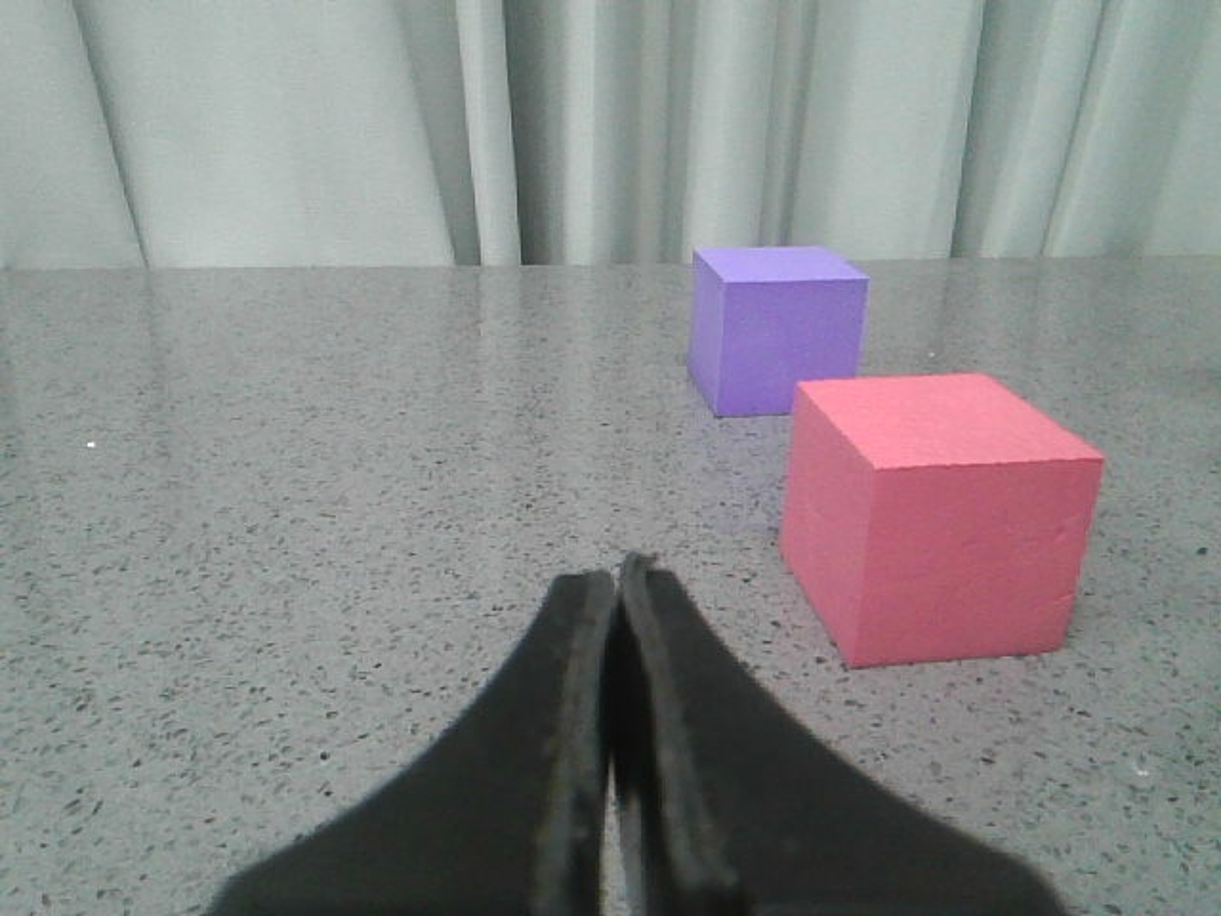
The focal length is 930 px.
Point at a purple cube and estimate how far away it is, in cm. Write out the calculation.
Pixel: (777, 313)
Endpoints: (691, 331), (861, 331)
Size in the image = 861 − 691 = 170 px
Physical size ≈ 7.6 cm
Depth = focal length × physical size ÷ size in the image = 930 × 7.6 ÷ 170 = 41.6 cm
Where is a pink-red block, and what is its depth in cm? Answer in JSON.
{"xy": [939, 497], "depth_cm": 22.9}
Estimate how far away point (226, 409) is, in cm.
39.9
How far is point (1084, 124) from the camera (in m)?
0.65
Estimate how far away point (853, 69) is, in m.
0.63
